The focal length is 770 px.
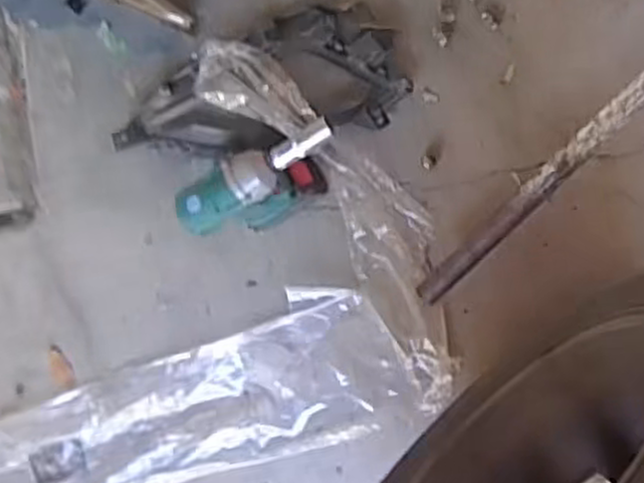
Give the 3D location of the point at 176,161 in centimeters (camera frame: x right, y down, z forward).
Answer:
(-21.7, -12.2, 118.8)

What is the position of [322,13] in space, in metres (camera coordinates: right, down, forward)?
(0.000, -0.334, 1.110)

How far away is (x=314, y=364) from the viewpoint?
1156mm

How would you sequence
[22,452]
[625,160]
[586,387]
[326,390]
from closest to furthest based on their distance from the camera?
[586,387]
[625,160]
[326,390]
[22,452]

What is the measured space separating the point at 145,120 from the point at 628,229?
28.61 inches

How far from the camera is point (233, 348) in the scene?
1.183 metres

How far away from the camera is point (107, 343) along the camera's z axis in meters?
1.264

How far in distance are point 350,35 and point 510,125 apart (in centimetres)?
26.5

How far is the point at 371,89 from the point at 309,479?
1.899ft

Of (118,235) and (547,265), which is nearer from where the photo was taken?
(547,265)

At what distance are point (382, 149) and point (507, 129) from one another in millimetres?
180

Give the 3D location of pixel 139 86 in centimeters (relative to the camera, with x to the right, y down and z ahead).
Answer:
(-27.7, -24.0, 120.5)

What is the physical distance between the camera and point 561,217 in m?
1.077

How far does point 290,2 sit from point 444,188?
359mm

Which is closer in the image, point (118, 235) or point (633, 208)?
point (633, 208)

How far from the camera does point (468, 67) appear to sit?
1065mm

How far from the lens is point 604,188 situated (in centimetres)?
106.3

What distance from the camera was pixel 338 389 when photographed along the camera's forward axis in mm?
1151

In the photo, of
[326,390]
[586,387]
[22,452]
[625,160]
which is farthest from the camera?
[22,452]

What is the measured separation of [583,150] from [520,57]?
20.9 cm

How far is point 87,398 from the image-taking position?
4.133ft

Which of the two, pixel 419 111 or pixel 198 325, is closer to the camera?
pixel 419 111

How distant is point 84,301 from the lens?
1.272m
